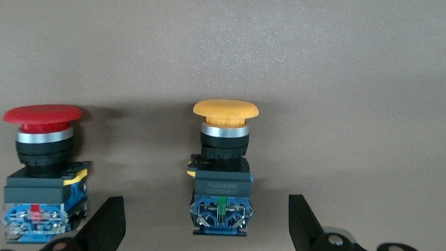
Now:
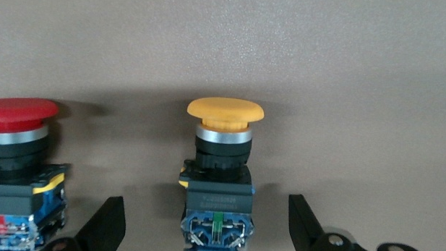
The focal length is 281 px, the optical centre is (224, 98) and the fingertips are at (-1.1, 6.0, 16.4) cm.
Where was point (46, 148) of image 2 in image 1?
[72, 147]
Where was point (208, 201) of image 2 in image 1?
[213, 187]
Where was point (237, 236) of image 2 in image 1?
[239, 218]
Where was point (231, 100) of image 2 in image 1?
[230, 101]
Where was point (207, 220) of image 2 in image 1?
[213, 204]
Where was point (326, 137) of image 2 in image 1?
[315, 132]
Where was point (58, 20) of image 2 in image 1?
[79, 36]
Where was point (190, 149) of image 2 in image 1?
[196, 145]
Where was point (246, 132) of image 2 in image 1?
[244, 128]
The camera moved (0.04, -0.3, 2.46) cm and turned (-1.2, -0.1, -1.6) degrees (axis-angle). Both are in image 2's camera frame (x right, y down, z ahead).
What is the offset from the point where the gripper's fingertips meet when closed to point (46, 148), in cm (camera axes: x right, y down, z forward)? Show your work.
Match in image 1: (72, 147)
Lens distortion: small
With the camera's turn undone = (72, 147) rotated by (1.2, 0.1, 1.6) degrees = (72, 137)
Shift in x = 72 − 46 = 26 px
Pixels from centre = 72 − 224 = -152 px
Depth = (focal length × move right − pixels from centre × move ahead) ÷ shift = (281 × 0.04 − (-152) × 2.46) ÷ 26 = (11.24 − (-373.92)) ÷ 26 = 385.16 ÷ 26 = 14.8 cm
Right of the camera = (x − centre x) × depth ÷ focal length = (46 − 224) × 14.8 ÷ 281 = -9.4 cm
Down from the camera = (y − centre y) × depth ÷ focal length = (148 − 98) × 14.8 ÷ 281 = 2.6 cm
Offset = (right, down, depth) − fingertips = (-9.4, 2.6, 14.8) − (-1.1, 6.0, 16.4) = (-8.3, -3.4, -1.6) cm
Between the fingers? no
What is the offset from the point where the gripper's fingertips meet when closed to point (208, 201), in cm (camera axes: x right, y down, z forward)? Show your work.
Match in image 1: (213, 187)
Lens distortion: small
With the camera's turn undone = (213, 187) rotated by (1.2, 0.1, 1.6) degrees = (211, 180)
Shift in y = 180 − 201 = -21 px
Pixels from centre = 180 − 98 = 82 px
Depth = (focal length × move down − pixels from centre × move ahead) ÷ shift = (281 × (-0.3) − 82 × 2.46) ÷ (-21) = (-84.3 − 201.72) ÷ (-21) = -286.02 ÷ (-21) = 13.6 cm
Right of the camera = (x − centre x) × depth ÷ focal length = (208 − 224) × 13.6 ÷ 281 = -0.8 cm
Down from the camera = (y − centre y) × depth ÷ focal length = (201 − 98) × 13.6 ÷ 281 = 5.0 cm
Offset = (right, down, depth) − fingertips = (-0.8, 5.0, 13.6) − (-1.1, 6.0, 16.4) = (0.3, -1.0, -2.8) cm
Between the fingers? maybe
